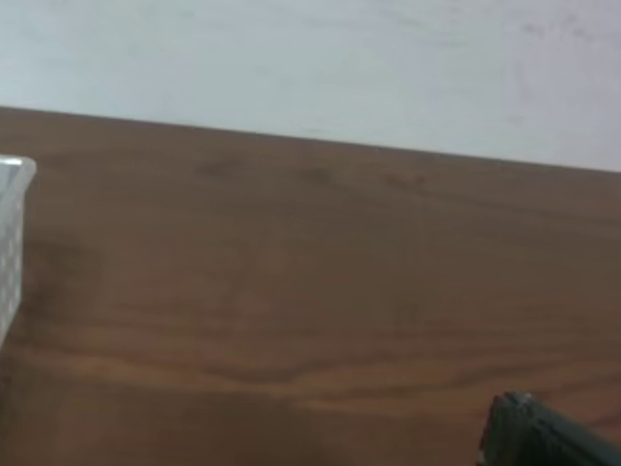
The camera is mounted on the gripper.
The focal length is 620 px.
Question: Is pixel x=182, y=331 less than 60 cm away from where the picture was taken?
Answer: Yes

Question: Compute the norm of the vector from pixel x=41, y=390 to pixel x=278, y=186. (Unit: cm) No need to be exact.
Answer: Looks like 29 cm.

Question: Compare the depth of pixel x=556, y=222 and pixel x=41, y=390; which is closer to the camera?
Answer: Pretty sure it's pixel x=41, y=390.

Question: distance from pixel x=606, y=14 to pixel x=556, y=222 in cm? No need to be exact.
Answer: 20 cm or so.

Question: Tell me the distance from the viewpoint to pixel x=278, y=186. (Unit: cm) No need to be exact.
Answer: It's roughly 54 cm from the lens.

